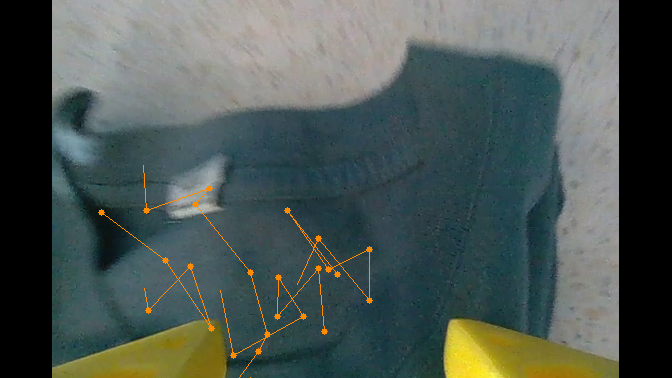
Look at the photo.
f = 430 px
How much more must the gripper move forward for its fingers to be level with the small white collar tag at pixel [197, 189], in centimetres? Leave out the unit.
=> 5.8
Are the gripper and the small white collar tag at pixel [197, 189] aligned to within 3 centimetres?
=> no
